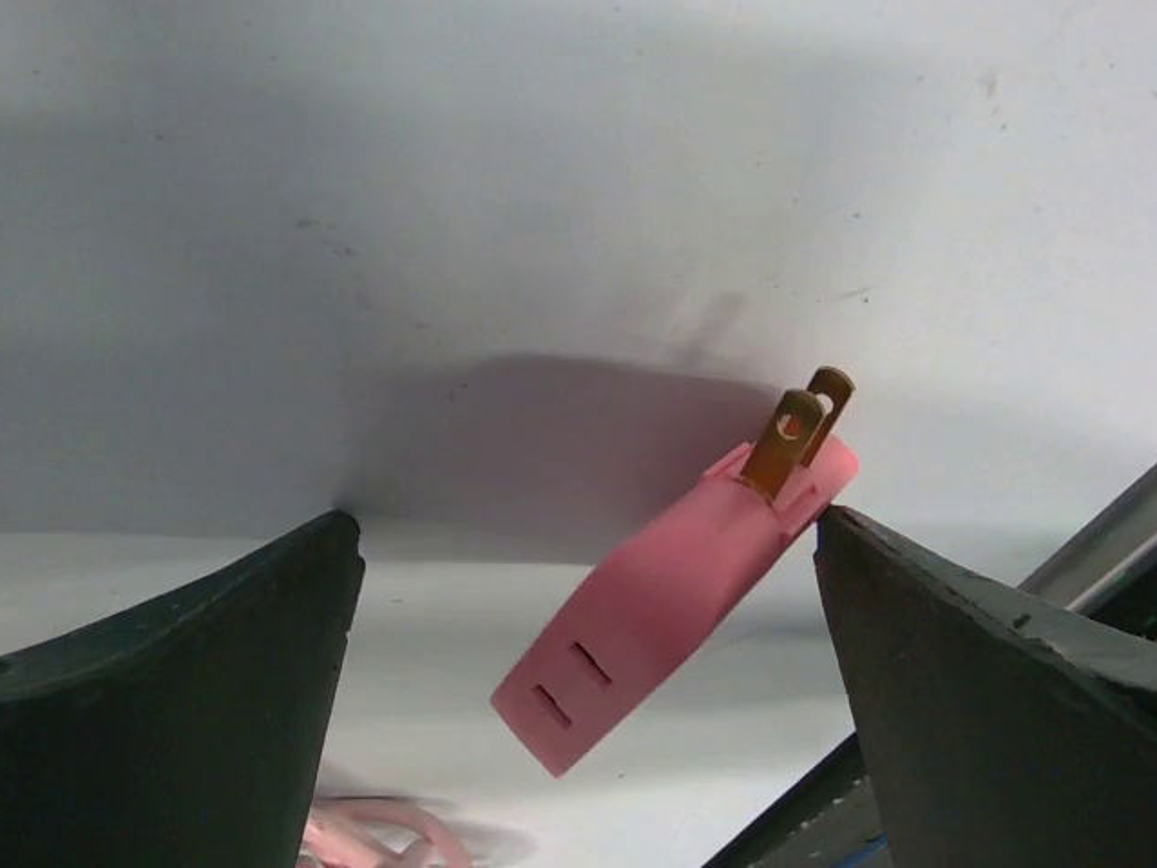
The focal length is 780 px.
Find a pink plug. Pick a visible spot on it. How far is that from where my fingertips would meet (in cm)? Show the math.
Where the fingertips would meet: pixel (586, 526), depth: about 14.9 cm
Pink plug: pixel (654, 597), depth: about 11.8 cm
Forward = object depth - fingertip depth = 11.8 - 14.9 = -3.1 cm
Right of the fingertips: about 1.0 cm
Down from the fingertips: about 0.7 cm
Straight-line distance = sqrt(forward^2 + right^2 + down^2) = sqrt((-3.1)^2 + 1.0^2 + 0.7^2) = 3.3 cm
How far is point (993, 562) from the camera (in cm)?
20.5
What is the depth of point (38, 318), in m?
0.107
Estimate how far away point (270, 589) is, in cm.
10.9
